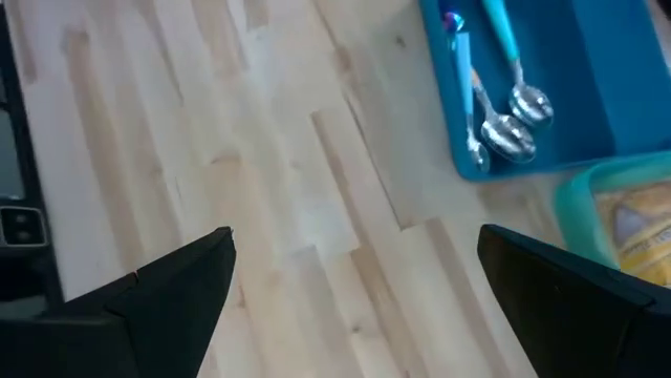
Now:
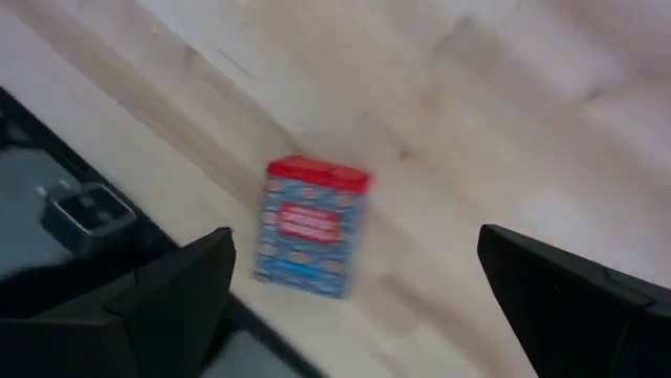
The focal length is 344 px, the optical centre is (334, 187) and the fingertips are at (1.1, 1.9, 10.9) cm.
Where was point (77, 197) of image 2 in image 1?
[15, 212]
